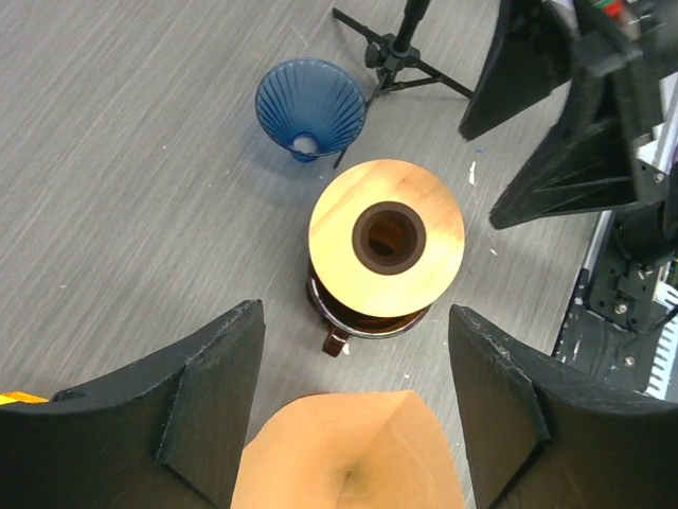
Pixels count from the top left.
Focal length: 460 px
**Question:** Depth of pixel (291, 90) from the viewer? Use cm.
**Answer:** 42.3 cm.

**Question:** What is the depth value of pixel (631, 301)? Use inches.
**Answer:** 18.6 in.

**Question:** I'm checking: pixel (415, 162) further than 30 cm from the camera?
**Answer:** Yes.

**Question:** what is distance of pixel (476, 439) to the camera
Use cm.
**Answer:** 11.2 cm.

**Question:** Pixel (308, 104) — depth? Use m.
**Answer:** 0.442 m.

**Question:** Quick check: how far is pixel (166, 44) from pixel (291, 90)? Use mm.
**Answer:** 157 mm.

